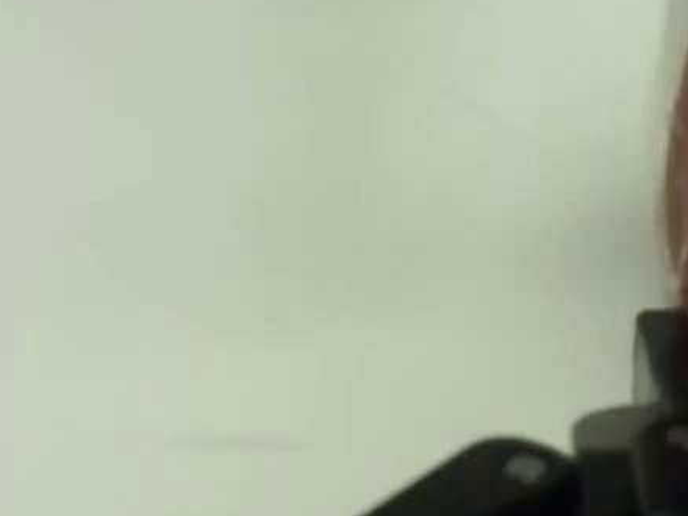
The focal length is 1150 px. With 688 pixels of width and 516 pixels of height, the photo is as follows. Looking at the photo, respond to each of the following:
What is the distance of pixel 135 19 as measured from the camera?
0.827 ft

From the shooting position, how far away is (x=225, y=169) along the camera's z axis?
0.271 meters

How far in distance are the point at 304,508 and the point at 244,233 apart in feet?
0.284

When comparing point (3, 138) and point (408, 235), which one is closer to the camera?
point (3, 138)

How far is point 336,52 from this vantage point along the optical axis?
26.1cm

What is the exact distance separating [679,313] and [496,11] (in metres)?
0.122

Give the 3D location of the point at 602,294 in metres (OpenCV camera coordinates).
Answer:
(0.070, 0.010, 0.304)

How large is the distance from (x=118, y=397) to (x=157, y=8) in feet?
0.327

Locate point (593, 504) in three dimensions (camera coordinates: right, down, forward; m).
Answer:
(0.027, 0.027, 0.122)

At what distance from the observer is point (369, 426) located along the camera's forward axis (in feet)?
1.022

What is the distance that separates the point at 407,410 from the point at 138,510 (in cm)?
7.5

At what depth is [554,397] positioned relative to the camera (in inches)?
12.49

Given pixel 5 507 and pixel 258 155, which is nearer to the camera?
pixel 258 155

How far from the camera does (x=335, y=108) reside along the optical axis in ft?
0.879

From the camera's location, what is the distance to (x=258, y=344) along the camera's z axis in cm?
29.4

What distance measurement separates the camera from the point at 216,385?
11.75 inches

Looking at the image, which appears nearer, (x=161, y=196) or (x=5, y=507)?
(x=161, y=196)

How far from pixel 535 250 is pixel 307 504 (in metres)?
0.095

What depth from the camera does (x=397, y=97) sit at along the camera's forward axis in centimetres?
26.8

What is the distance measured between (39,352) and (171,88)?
7.4 centimetres

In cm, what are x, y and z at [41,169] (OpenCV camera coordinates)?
(-6.6, -2.0, 26.5)
